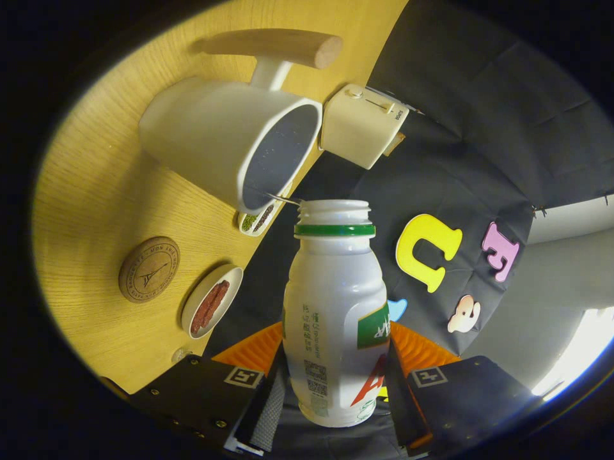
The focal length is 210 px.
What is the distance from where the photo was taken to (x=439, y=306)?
674 mm

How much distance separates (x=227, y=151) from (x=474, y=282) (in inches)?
39.15

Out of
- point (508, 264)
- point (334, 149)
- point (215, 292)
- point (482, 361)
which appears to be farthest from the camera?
point (508, 264)

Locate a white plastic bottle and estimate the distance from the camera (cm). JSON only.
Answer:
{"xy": [334, 306], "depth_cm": 7.9}

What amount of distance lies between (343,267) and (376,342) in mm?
46

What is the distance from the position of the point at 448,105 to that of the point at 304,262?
2.918 feet

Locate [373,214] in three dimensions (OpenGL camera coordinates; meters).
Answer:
(0.224, 0.060, -0.687)

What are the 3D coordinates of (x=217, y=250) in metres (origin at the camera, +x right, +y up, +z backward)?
(-0.147, -0.037, -0.321)

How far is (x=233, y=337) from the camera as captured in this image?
71.6 cm

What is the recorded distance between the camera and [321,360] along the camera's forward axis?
0.081 meters

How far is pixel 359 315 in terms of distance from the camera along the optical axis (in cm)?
7.9

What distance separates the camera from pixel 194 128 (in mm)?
77

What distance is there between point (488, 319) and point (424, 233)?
68.3 centimetres

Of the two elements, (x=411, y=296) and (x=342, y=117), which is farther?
(x=411, y=296)

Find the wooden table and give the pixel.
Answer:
[97,192]

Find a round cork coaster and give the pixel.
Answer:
[149,269]

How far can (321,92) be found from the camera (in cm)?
30.2

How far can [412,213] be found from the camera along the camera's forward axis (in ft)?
2.227

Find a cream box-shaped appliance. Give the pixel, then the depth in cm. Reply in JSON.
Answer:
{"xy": [360, 124], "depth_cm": 33.3}

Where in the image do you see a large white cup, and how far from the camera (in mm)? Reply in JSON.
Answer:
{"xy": [232, 140], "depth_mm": 74}

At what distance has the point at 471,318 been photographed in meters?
0.663

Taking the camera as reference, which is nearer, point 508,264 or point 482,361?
point 482,361
